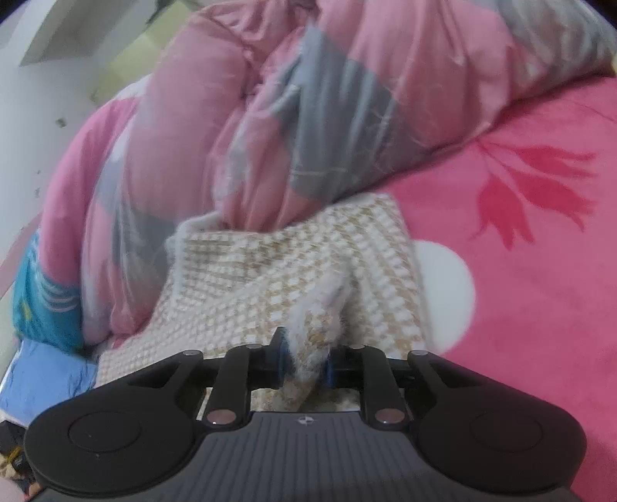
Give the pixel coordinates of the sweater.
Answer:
(293,270)

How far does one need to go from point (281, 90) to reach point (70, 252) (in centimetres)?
44.0

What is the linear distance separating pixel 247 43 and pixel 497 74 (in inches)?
12.47

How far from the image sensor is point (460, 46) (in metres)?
0.18

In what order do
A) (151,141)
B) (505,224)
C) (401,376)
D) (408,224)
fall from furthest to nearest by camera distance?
(151,141), (408,224), (505,224), (401,376)

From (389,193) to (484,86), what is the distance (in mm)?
150

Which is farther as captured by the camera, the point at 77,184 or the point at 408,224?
the point at 77,184

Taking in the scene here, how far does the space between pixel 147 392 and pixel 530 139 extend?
1.116 ft

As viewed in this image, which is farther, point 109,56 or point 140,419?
point 109,56

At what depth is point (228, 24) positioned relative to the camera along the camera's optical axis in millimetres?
287

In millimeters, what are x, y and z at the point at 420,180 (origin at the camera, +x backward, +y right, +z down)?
(-253, 109, -81)

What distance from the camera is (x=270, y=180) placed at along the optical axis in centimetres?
27.2

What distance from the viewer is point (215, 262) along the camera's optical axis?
0.823 feet

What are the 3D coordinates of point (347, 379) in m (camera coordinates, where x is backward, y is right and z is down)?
(-0.092, 0.014, 0.038)

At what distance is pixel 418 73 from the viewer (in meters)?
0.19

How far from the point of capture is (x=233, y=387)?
0.07 m

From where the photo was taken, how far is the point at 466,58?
7.15 inches

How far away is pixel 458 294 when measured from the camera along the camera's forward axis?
0.16 meters
